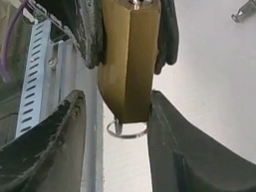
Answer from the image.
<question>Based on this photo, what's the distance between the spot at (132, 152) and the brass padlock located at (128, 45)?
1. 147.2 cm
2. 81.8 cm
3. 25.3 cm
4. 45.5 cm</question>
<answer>3. 25.3 cm</answer>
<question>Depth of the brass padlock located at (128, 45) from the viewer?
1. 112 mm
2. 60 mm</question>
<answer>1. 112 mm</answer>
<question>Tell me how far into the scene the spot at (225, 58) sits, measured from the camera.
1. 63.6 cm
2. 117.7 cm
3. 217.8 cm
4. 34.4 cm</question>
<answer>4. 34.4 cm</answer>
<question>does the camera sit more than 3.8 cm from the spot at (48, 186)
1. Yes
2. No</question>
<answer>1. Yes</answer>
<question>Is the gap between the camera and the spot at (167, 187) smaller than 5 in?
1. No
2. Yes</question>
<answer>2. Yes</answer>
